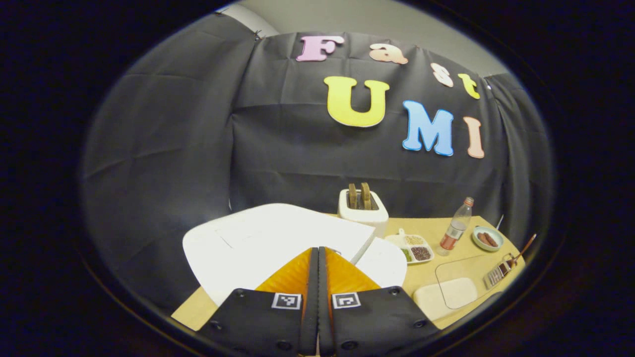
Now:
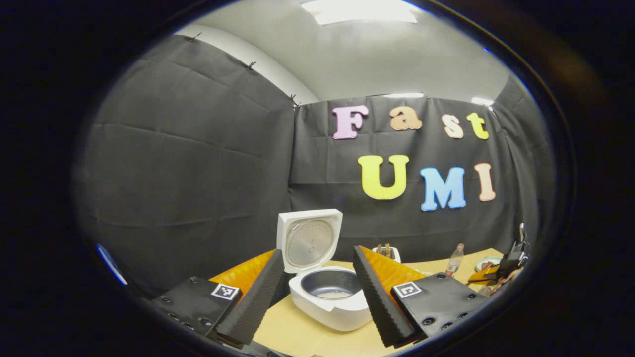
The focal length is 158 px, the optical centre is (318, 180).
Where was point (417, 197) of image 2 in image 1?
[398, 131]
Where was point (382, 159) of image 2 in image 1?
[356, 82]
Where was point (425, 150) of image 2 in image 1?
[409, 85]
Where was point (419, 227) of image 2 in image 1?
[399, 170]
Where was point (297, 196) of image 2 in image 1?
[243, 122]
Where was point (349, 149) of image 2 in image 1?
[314, 71]
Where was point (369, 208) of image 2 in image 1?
[334, 139]
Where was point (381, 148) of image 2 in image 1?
[355, 72]
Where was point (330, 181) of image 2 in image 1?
[285, 103]
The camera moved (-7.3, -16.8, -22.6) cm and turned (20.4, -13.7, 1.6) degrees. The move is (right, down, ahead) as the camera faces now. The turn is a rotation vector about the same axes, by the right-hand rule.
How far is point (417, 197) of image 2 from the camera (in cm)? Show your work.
Same point in image 1: (398, 131)
Lens distortion: too large to triangulate
Estimated depth ≈ 84.6 cm
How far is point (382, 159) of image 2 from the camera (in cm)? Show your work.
Same point in image 1: (356, 82)
Lens distortion: too large to triangulate
Estimated depth ≈ 97.7 cm
